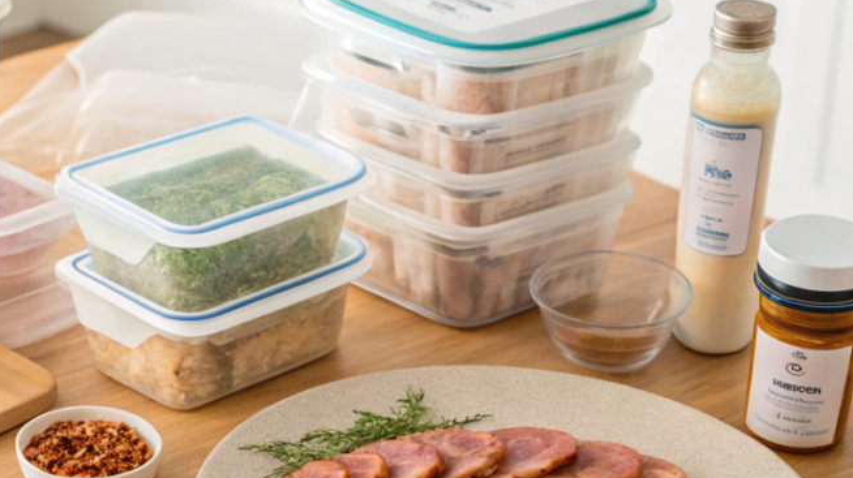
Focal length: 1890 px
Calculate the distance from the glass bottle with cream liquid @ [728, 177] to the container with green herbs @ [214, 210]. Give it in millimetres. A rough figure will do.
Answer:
264 millimeters
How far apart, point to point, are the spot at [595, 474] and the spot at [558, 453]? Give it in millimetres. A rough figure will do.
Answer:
19 millimeters
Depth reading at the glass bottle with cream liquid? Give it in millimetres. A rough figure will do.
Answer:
970 millimeters
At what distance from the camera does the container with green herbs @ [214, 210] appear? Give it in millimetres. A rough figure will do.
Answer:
948 millimeters
